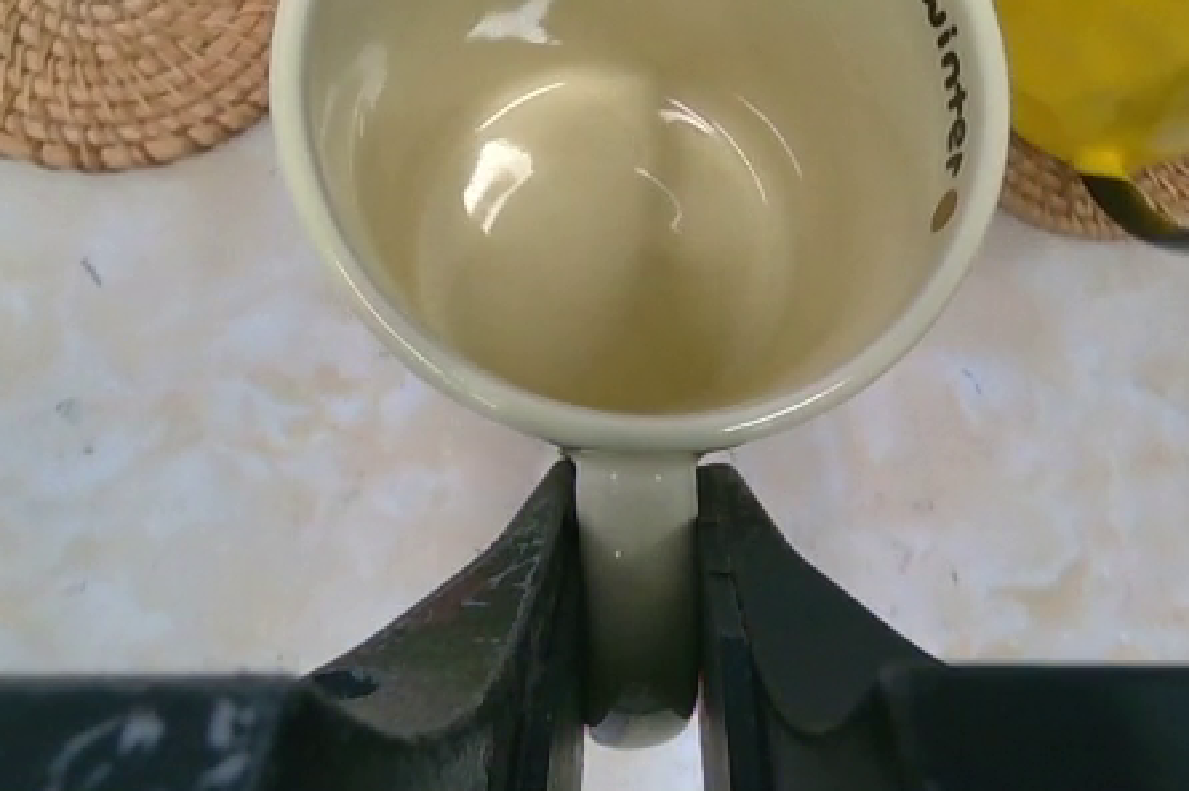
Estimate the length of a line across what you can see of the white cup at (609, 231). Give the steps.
Physical size ≈ 7.6 cm
Endpoints: (397, 353), (992, 14)
Size in pixels = √((992 - 397)² + (353 - 14)²) = 685 px
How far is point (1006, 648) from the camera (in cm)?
25.4
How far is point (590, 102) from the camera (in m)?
0.16
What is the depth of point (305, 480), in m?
0.23
